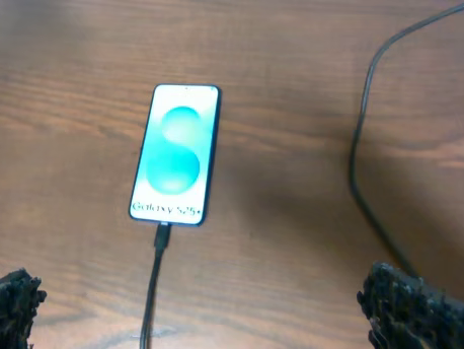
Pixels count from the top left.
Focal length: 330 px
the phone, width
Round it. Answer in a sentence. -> The width of the phone is 7 cm.
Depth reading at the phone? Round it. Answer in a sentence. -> The range from the camera to the phone is 34 cm.
